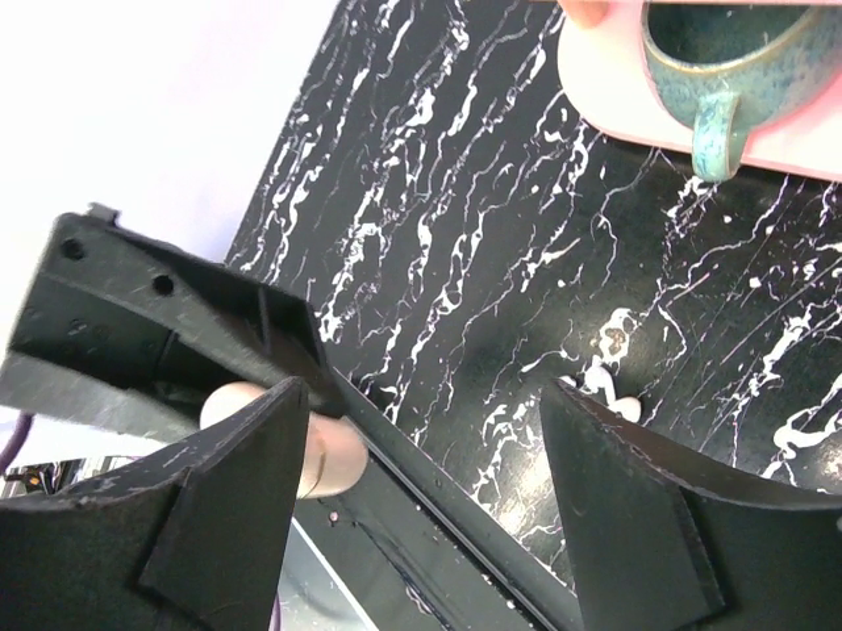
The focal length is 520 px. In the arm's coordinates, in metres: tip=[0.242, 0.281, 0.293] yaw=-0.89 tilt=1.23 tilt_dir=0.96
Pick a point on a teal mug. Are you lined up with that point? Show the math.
Teal mug: at (711, 66)
Going straight down, the gripper lands at: (664, 427)
Error right in the image ≈ 0.076 m
Error up in the image ≈ 0.178 m
Image right, in the arm's axes = (cos(yaw), sin(yaw)) = (cos(-0.89), sin(-0.89)) = (0.629, -0.777)
Image up, in the arm's axes = (-sin(yaw), cos(yaw)) = (0.777, 0.629)
Move = error right * image right + error up * image up = 0.076 * (0.629, -0.777) + 0.178 * (0.777, 0.629) = (0.186, 0.053) m
Goal = tip + move = (0.242, 0.281) + (0.186, 0.053) = (0.428, 0.334) m
Length of the move = sqrt(0.186^2 + 0.053^2) = 0.193 m
Lined up (within 0.02 m)? 0.193 >= 0.02, so no
